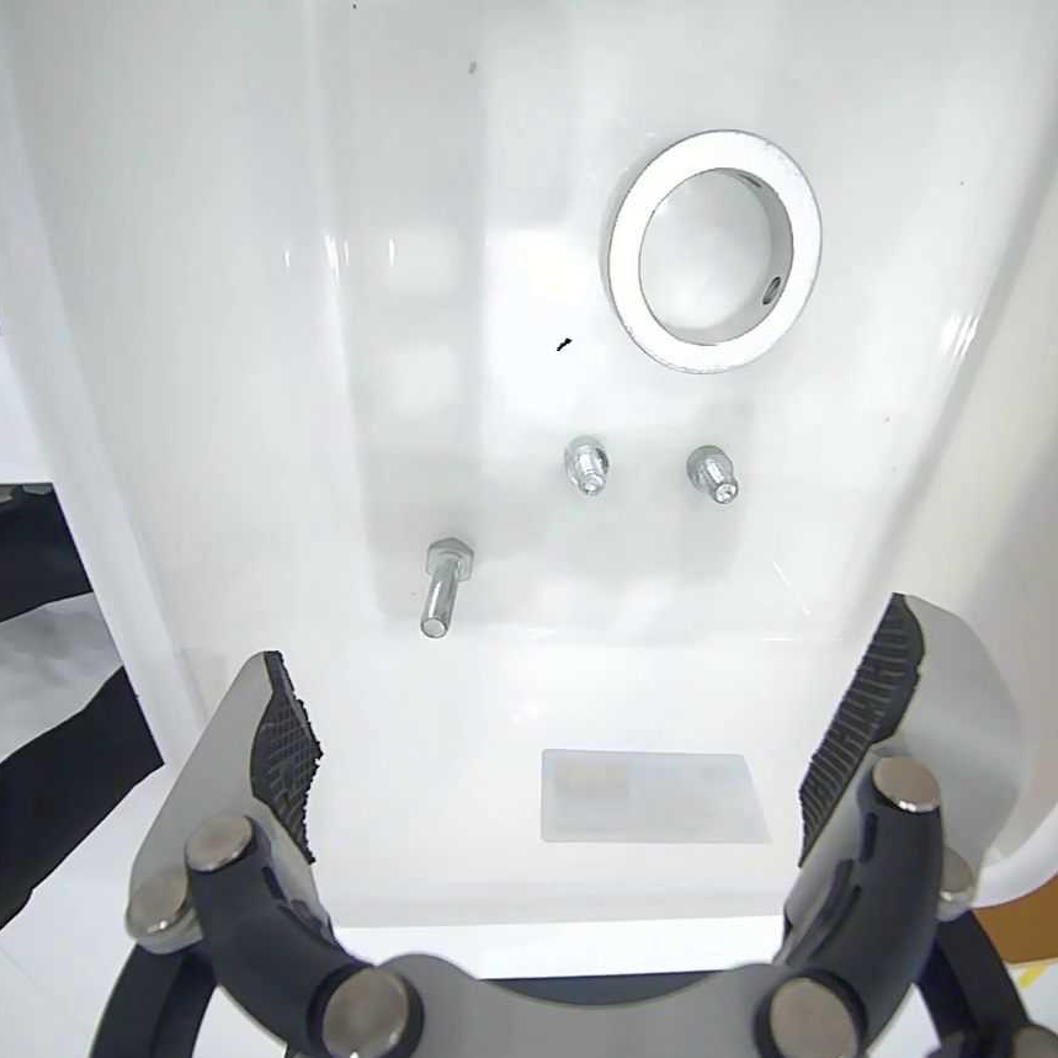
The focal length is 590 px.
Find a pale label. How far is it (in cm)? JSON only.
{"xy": [652, 796], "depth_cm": 16.3}
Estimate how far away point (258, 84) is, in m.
0.122
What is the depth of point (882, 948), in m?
0.064
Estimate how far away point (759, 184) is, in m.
0.129
